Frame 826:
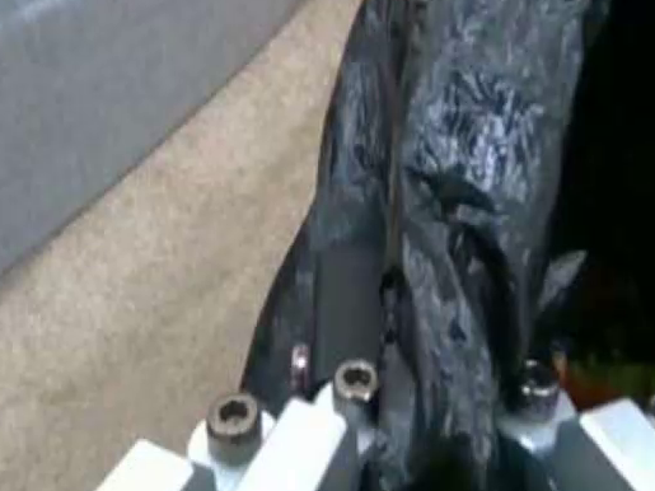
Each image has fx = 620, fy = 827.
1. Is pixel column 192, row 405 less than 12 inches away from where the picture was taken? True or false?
false
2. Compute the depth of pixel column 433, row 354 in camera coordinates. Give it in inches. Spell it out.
four inches
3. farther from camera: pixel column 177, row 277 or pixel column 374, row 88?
pixel column 177, row 277
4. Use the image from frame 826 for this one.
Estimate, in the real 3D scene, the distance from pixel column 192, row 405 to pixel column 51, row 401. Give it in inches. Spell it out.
four inches
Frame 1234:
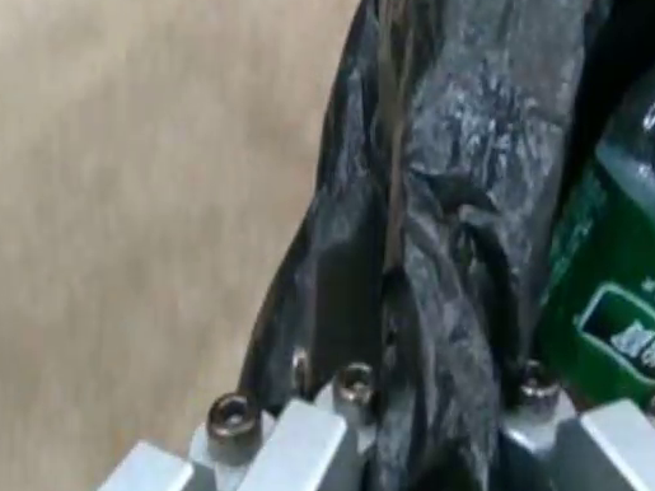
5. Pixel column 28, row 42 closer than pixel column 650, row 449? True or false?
false
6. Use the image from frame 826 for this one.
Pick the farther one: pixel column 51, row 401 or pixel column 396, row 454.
pixel column 51, row 401
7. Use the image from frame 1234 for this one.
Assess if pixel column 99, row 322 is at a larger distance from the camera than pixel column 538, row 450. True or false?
true
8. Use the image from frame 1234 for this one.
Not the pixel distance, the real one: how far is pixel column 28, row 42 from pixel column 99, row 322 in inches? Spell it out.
six inches
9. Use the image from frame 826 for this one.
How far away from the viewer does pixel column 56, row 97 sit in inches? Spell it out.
eighteen inches
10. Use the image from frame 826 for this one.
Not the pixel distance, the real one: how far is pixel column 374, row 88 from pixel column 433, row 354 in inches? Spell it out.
two inches
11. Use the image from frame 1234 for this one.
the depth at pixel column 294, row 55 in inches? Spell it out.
seventeen inches
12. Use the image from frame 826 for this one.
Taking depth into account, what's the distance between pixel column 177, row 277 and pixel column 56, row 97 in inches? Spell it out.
six inches
